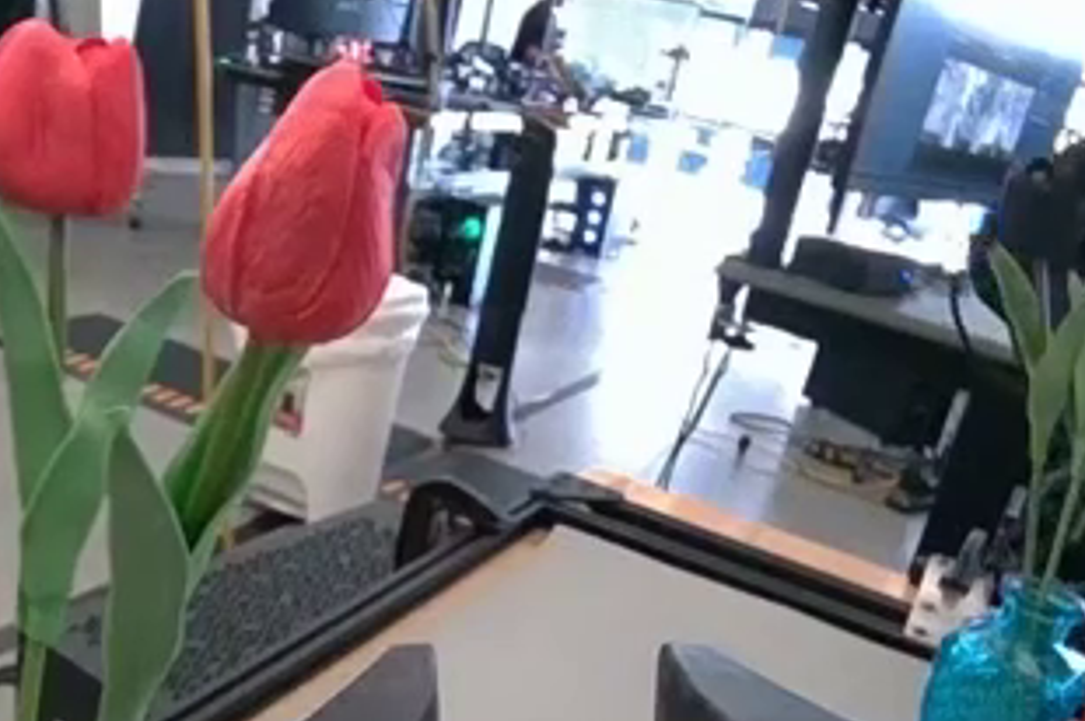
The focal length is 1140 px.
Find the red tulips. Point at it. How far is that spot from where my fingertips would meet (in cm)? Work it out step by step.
Where the fingertips would meet: pixel (551, 716), depth ≈ 11.0 cm
Red tulips: pixel (54, 124), depth ≈ 26.8 cm
Forward = object depth - fingertip depth = 26.8 - 11.0 = 15.8 cm
Right of the fingertips ≈ -10.3 cm
Down from the fingertips ≈ -11.3 cm
Distance = √(forward² + right² + down²) = √(15.8² + (-10.3)² + (-11.3)²) = 22.0 cm
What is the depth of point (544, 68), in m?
4.736
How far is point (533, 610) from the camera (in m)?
0.763
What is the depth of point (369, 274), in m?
0.190
